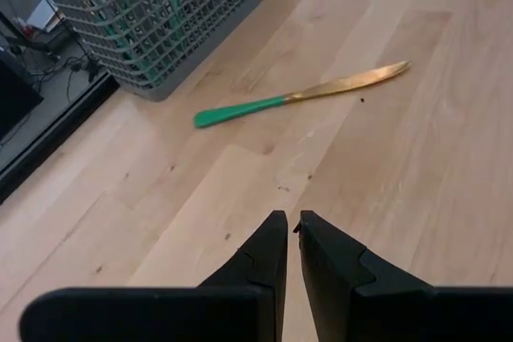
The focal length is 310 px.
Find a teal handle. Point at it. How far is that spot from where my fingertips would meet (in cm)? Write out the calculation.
Where the fingertips would meet: pixel (290, 227), depth ~ 11.0 cm
Teal handle: pixel (212, 117), depth ~ 33.1 cm
Ahead = object depth - fingertip depth = 33.1 - 11.0 = 22.1 cm
Right of the fingertips ~ -6.3 cm
Down from the fingertips ~ -8.0 cm
Total distance = sqrt(ahead**2 + right**2 + down**2) = sqrt(22.1**2 + (-6.3)**2 + (-8.0)**2) = 24.3 cm
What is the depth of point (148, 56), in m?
0.337
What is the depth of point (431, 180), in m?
0.237
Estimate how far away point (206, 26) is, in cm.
38.5
